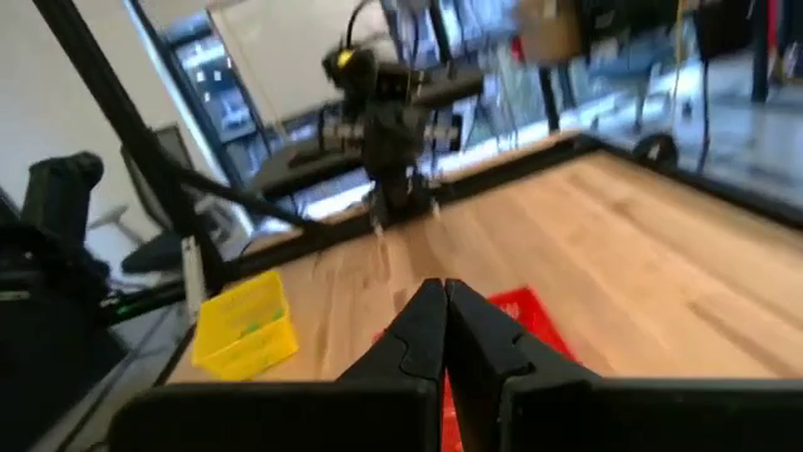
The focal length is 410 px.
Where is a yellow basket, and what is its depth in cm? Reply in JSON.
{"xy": [264, 332], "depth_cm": 45.8}
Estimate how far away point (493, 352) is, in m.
0.066
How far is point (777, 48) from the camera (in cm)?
274.5
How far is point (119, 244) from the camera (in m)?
2.566
